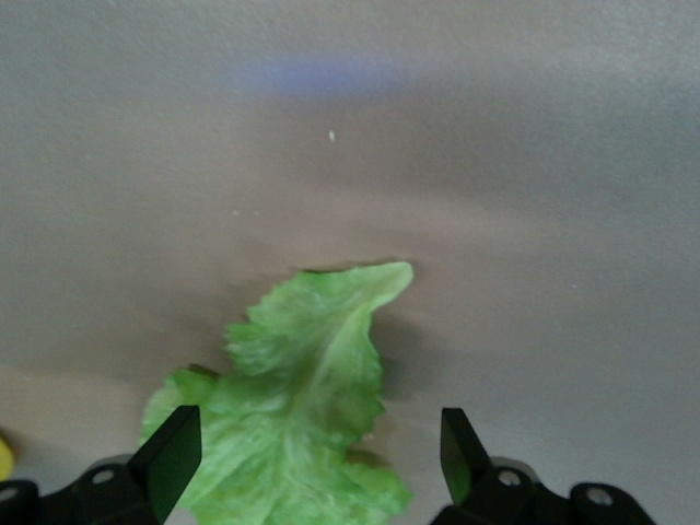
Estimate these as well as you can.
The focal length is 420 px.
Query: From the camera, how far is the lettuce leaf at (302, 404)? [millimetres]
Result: 160 mm
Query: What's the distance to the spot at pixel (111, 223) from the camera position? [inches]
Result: 5.8 in
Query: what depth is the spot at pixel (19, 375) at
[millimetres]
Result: 183 mm
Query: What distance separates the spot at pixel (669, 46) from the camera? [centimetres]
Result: 11.2 cm
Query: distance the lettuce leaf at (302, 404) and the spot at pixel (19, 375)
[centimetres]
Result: 12.9 cm
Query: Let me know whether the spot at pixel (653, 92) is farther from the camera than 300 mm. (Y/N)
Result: N
